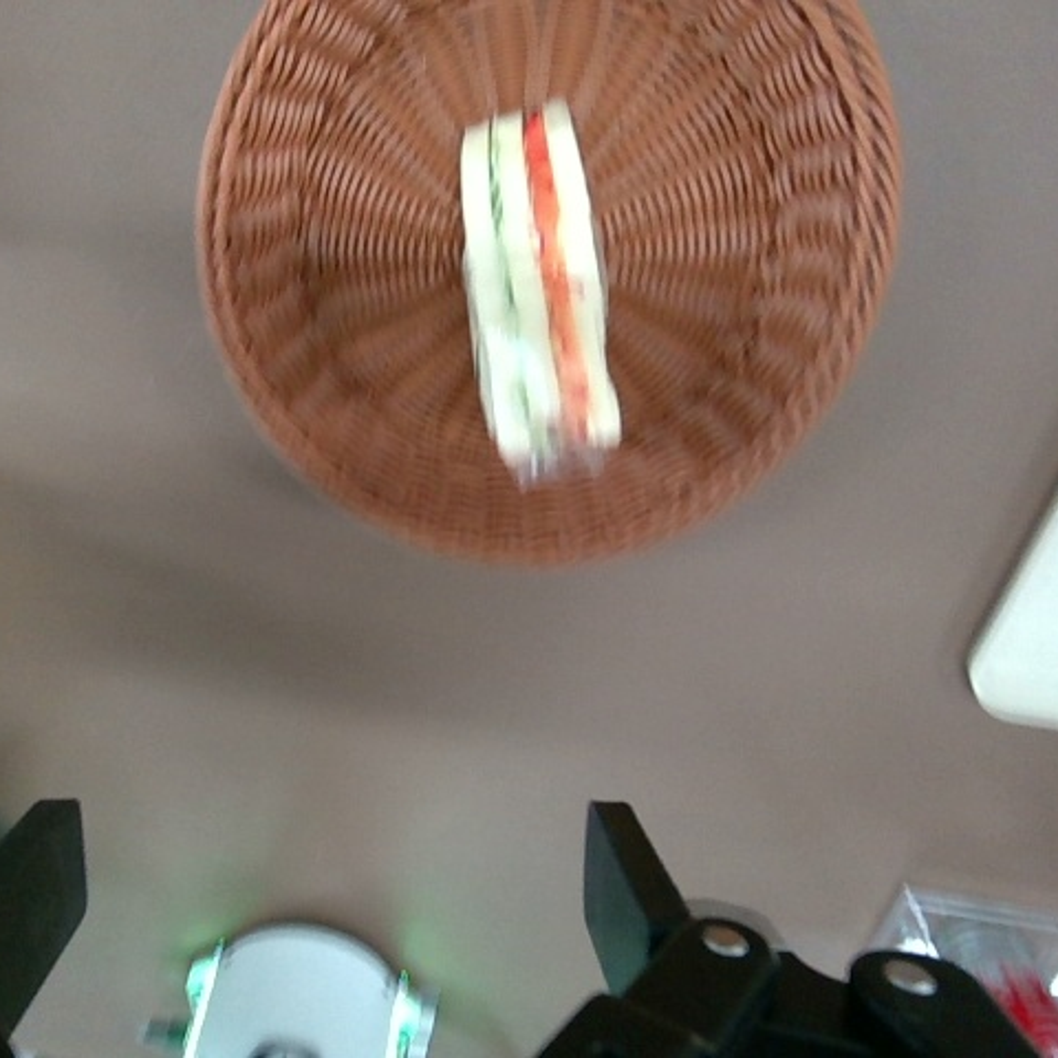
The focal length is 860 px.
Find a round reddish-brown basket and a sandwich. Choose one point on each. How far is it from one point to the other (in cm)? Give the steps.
Round reddish-brown basket: at (333, 289), depth ≈ 42.3 cm
Sandwich: at (536, 289), depth ≈ 34.4 cm
Offset across the image ≈ 9.1 cm
Depth offset = 42.3 - 34.4 = 7.9 cm
Straight-line distance = √(offset across the image² + depth offset²) = √(9.1² + 7.9²) = 12.1 cm
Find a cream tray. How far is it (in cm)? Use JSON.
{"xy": [1050, 616], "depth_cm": 47.1}
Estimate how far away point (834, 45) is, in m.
0.315
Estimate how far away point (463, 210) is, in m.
0.370
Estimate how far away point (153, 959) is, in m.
0.688
